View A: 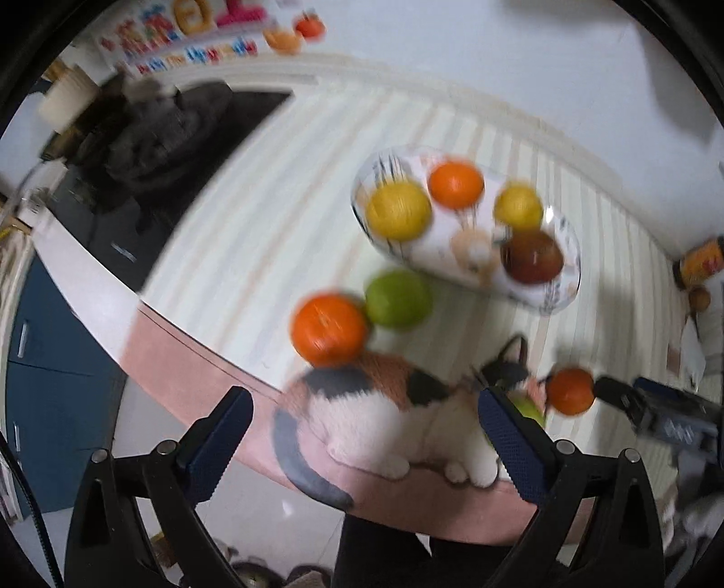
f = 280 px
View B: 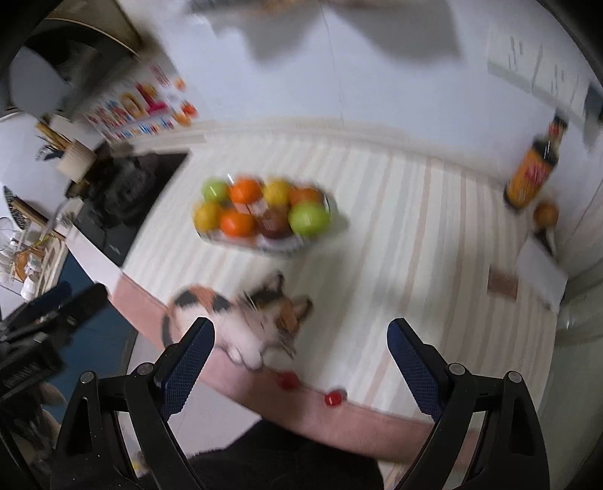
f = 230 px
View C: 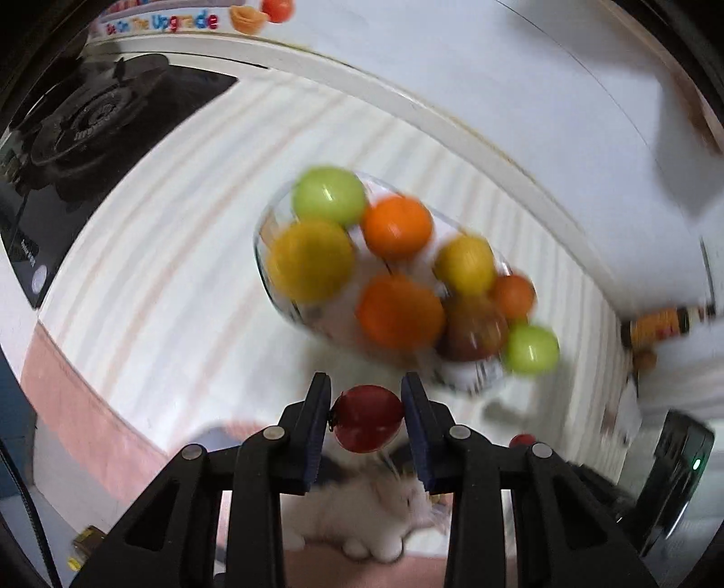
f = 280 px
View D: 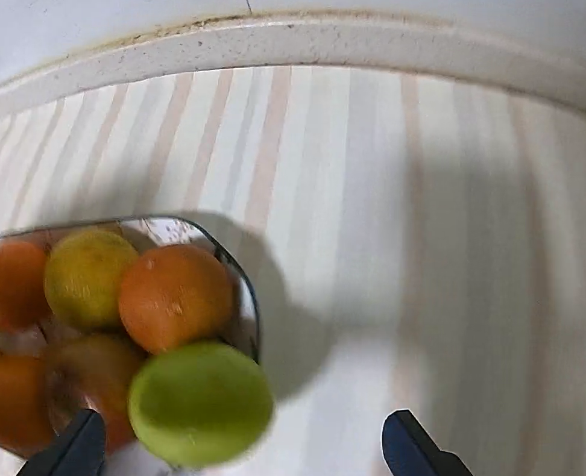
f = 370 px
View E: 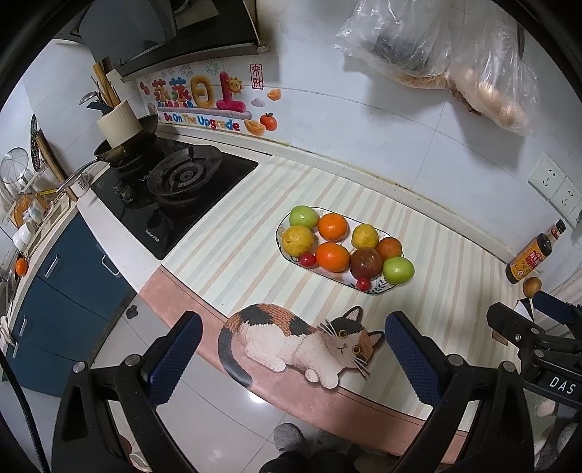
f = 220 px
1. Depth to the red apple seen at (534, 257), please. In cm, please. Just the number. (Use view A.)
22.1
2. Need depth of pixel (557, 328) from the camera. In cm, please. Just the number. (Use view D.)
18.1
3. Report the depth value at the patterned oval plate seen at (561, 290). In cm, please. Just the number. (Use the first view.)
25.6
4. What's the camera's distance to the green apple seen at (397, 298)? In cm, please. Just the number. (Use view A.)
21.8
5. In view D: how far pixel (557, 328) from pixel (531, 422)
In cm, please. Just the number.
5.8
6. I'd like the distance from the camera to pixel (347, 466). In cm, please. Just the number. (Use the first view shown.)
22.8
